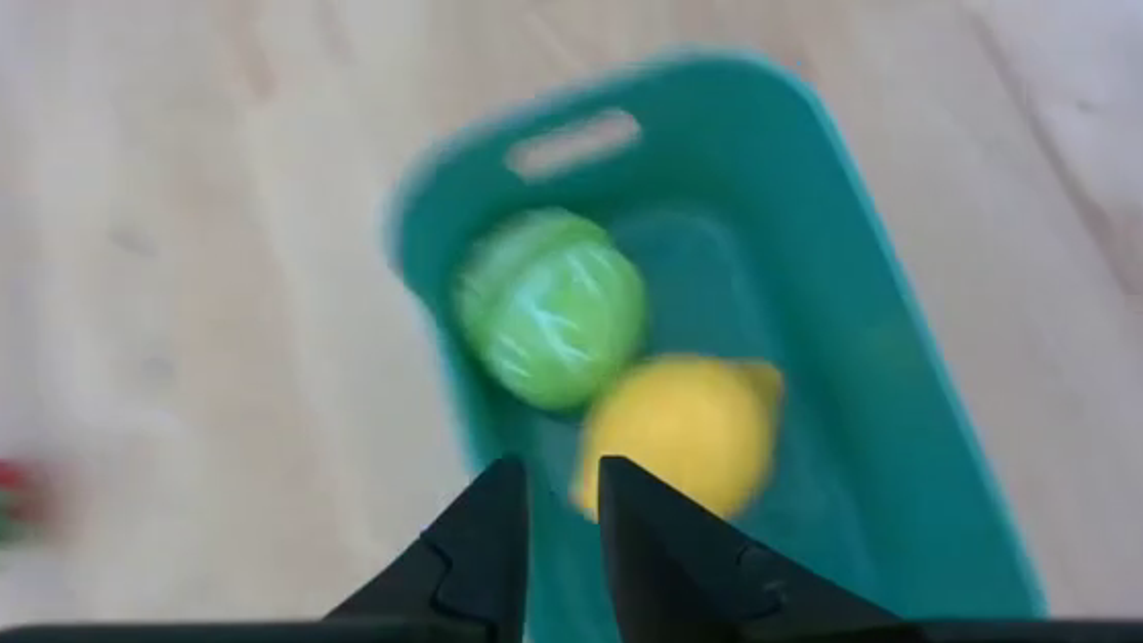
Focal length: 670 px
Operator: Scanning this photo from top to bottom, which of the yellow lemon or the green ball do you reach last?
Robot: the yellow lemon
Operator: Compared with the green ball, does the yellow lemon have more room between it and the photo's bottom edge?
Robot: no
